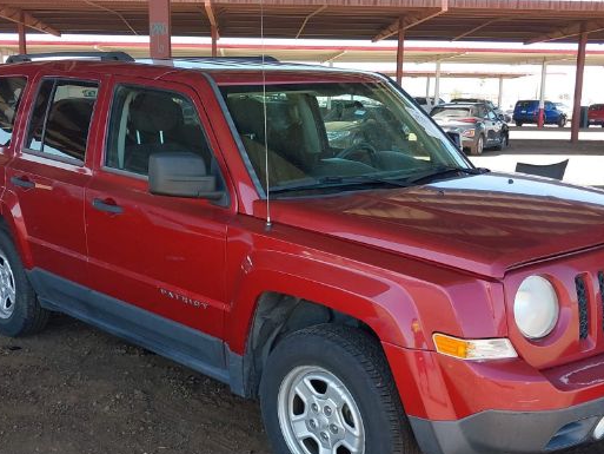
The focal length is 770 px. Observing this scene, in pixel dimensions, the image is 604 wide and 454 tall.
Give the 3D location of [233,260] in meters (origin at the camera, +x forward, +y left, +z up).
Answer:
(3.58, 0.32, -0.15)

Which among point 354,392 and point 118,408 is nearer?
point 354,392

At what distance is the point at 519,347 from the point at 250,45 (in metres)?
35.7

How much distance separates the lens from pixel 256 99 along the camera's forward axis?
13.3 ft

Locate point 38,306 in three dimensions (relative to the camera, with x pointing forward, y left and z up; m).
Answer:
(5.29, 1.84, -0.55)

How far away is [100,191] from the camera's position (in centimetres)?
431

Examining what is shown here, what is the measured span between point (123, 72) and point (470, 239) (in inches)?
92.1

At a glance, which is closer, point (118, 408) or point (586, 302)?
point (586, 302)

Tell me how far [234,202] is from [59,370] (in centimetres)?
209

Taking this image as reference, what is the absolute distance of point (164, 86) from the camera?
4.12 meters

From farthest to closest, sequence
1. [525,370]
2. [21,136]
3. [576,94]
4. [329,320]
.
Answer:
1. [576,94]
2. [21,136]
3. [329,320]
4. [525,370]

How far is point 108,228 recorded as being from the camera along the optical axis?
427 centimetres

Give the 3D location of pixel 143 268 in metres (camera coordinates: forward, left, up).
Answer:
(4.11, 0.85, -0.22)

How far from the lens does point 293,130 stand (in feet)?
13.2

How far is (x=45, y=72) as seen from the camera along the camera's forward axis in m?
5.02

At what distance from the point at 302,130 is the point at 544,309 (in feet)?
5.46

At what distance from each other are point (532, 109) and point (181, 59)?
138 feet

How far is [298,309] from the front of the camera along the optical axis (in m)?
3.57

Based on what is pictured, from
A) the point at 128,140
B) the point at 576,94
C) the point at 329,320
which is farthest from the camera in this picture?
the point at 576,94

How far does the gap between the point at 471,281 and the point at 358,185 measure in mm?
1127

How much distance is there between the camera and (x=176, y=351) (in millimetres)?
4084

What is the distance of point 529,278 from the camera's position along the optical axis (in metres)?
2.96
